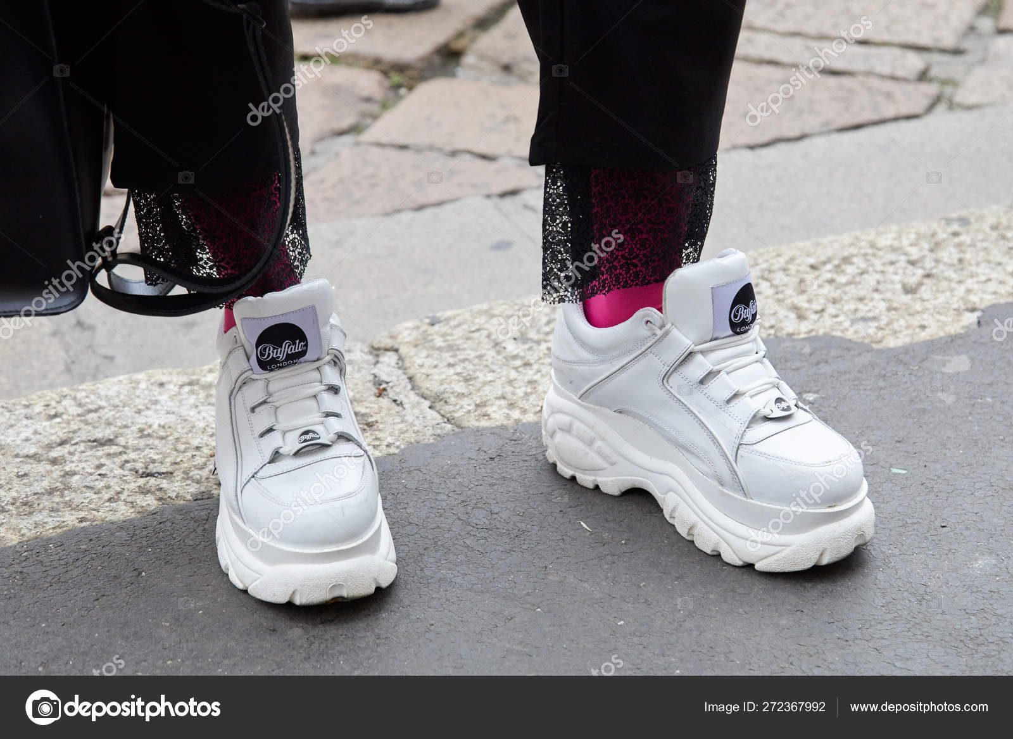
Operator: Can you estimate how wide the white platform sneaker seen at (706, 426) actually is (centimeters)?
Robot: 12.1 centimetres
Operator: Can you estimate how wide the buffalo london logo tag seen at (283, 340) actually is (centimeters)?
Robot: 4.4 centimetres
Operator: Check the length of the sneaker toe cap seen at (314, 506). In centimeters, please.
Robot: 8.6 centimetres
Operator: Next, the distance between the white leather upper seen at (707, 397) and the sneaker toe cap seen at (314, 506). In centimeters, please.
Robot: 26.6 centimetres
